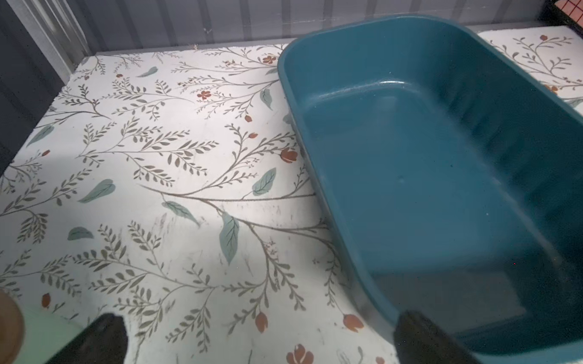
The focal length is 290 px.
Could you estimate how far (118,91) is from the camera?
31.8cm

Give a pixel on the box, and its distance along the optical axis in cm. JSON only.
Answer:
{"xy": [446, 174], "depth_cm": 24.8}

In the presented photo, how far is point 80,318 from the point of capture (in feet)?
0.610

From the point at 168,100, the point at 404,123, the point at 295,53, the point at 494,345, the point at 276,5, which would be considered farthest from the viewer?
the point at 276,5

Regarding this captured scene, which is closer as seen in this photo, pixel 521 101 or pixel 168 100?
pixel 521 101

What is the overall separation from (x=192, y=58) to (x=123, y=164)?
0.168 meters

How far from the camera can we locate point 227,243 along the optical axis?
21.7 centimetres

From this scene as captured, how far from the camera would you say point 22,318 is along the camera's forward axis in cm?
12.1

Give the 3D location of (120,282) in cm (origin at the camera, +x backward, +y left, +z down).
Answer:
(-19.9, 12.5, 6.8)

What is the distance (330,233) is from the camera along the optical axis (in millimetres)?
223

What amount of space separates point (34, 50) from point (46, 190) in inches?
9.38

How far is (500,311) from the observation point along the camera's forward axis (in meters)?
0.194

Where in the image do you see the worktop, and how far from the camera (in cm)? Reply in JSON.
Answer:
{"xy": [158, 174], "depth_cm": 25.2}

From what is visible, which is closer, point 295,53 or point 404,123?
point 295,53

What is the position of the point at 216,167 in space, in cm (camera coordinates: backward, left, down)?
(-25.6, 7.0, -1.3)

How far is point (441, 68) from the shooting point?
10.94 inches

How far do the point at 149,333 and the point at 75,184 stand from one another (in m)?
0.153

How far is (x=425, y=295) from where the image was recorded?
0.197 m

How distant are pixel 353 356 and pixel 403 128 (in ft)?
0.606
